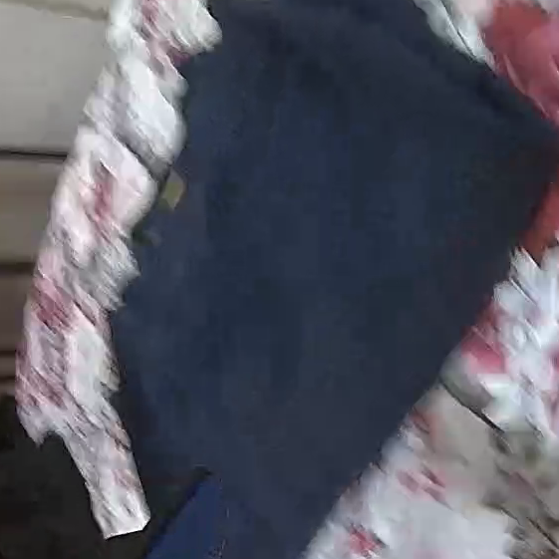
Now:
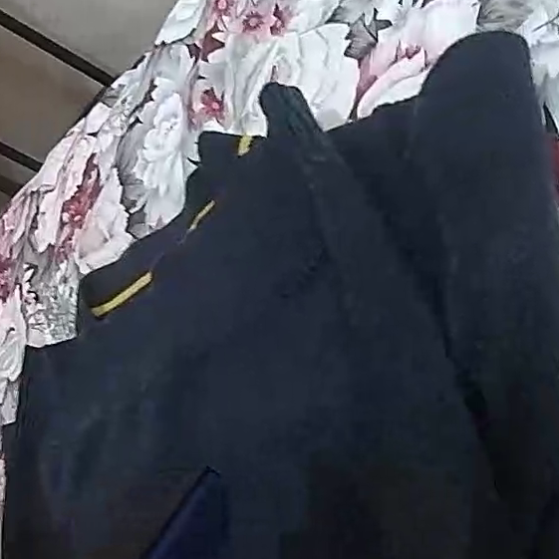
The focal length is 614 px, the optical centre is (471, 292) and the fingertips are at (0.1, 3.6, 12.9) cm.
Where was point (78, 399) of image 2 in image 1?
[159, 313]
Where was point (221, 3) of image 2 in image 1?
out of view
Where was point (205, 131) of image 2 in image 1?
[179, 65]
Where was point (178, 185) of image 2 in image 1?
[171, 116]
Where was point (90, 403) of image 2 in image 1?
[168, 307]
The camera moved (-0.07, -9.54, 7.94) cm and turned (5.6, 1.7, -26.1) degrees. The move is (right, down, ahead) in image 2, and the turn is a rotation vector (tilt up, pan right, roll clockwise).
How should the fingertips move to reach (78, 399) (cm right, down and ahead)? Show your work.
Match in image 1: (159, 313)
Lens distortion: too large to triangulate
Depth by eye ≈ 22.9 cm
Right of the camera ≈ -17.5 cm
Down from the camera ≈ 4.7 cm
From the fingertips = (right, down, depth) − fingertips = (-17.5, 4.7, 22.9) − (0.1, 3.6, 12.9) = (-17.6, 1.1, 10.0) cm
Between the fingers? no
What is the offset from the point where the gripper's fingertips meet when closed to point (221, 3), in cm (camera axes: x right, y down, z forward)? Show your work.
Match in image 1: out of view, so can't triangulate
Depth by eye ≈ 23.0 cm
Right of the camera ≈ -10.9 cm
Down from the camera ≈ -12.6 cm
From the fingertips = (right, down, depth) − fingertips = (-10.9, -12.6, 23.0) − (0.1, 3.6, 12.9) = (-11.0, -16.2, 10.1) cm
Between the fingers? no
